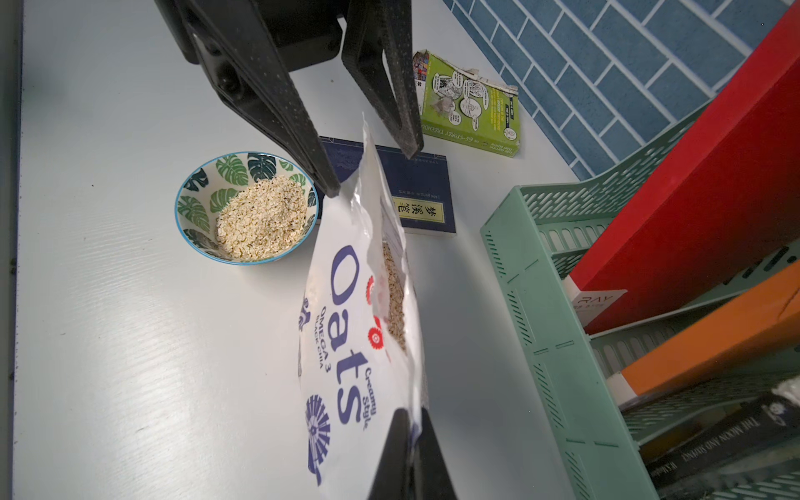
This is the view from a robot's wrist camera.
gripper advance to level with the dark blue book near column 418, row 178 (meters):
0.352
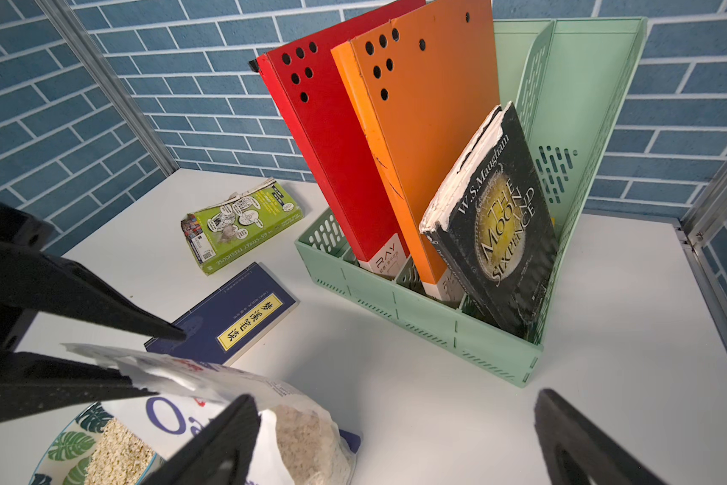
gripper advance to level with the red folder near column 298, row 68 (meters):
0.230
